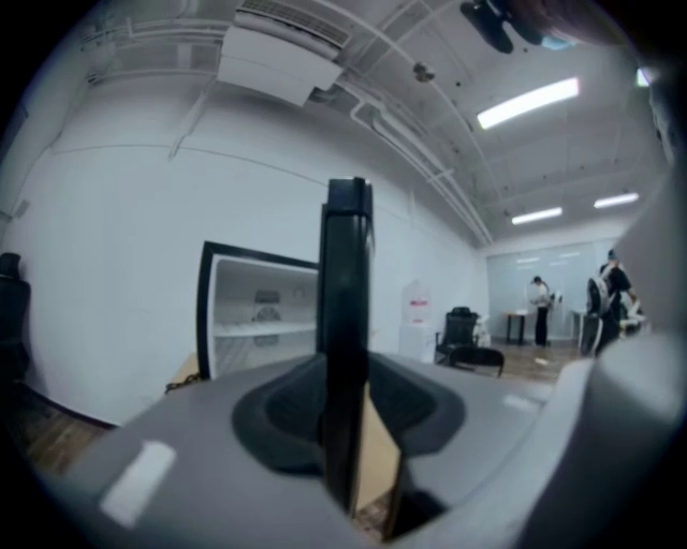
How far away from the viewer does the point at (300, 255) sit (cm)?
Depth: 117.8 centimeters.

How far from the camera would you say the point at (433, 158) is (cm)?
That's 158.0 centimeters.

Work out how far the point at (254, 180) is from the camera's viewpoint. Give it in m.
1.018 meters from the camera.

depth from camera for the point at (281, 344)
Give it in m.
0.535 meters, roughly.

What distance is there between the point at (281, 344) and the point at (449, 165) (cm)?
Estimated: 291.7 centimeters.

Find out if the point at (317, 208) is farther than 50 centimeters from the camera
Yep.

